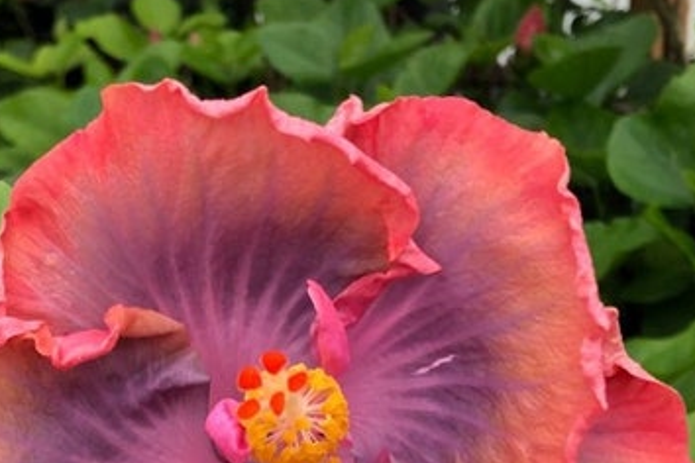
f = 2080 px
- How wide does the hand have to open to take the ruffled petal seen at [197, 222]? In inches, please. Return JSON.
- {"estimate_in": 3.4}
